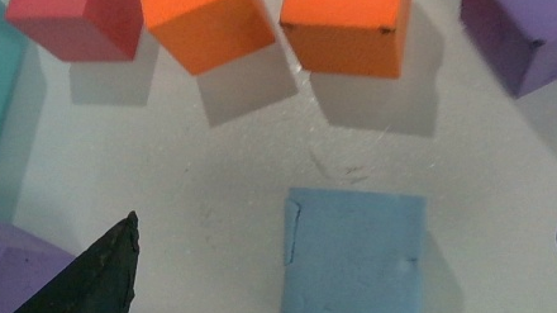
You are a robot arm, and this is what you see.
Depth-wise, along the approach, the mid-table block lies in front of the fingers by 69 mm.
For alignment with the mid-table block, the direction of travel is right.
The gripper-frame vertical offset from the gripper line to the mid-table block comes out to 88 mm down.
